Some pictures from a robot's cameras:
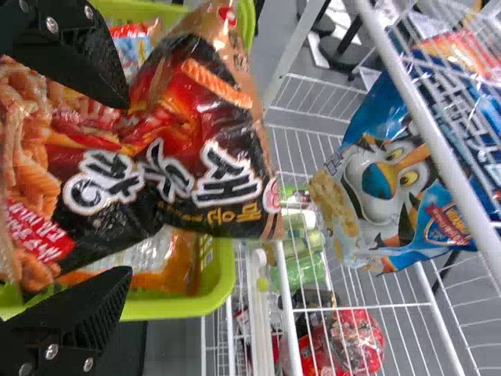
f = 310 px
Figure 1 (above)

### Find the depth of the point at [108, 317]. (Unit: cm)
12.4 centimetres

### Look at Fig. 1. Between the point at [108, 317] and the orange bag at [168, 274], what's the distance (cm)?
13.0 centimetres

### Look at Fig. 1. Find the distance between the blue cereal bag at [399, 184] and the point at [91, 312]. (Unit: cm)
37.3 centimetres

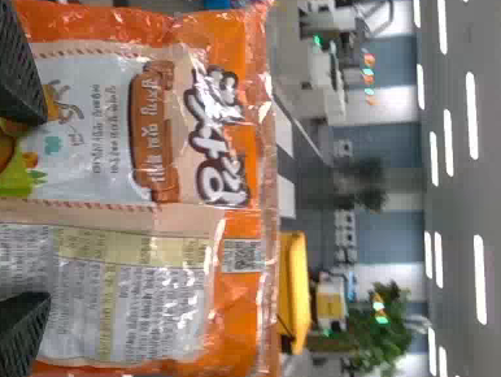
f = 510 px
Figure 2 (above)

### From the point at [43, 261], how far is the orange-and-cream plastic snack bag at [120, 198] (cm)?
2.9 centimetres

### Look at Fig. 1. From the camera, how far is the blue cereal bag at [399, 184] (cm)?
39.0 centimetres

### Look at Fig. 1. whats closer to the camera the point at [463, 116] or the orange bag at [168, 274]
the orange bag at [168, 274]

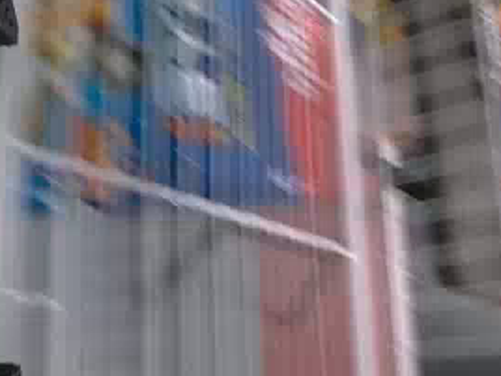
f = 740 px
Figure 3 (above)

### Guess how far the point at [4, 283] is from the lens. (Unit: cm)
24.5 centimetres

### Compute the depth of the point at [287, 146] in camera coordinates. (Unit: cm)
45.1 centimetres

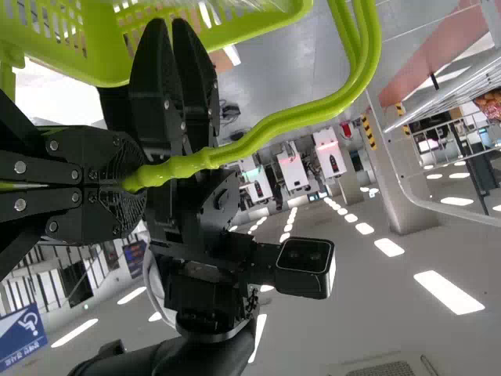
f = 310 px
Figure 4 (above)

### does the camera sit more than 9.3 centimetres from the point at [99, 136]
yep

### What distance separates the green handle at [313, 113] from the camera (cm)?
16.6 centimetres

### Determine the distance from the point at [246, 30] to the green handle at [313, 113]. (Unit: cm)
19.4 centimetres

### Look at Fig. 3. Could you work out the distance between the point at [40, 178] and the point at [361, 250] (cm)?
20.0 centimetres

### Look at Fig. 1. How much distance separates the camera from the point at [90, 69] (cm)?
11.7 centimetres

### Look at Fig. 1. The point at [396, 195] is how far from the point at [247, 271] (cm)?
42.3 centimetres

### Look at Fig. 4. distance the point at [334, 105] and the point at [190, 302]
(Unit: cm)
23.3 centimetres

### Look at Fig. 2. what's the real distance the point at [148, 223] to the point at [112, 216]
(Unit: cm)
1.1 centimetres

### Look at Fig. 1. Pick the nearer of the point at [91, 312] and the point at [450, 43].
the point at [91, 312]

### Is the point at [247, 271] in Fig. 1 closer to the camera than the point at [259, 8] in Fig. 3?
nope

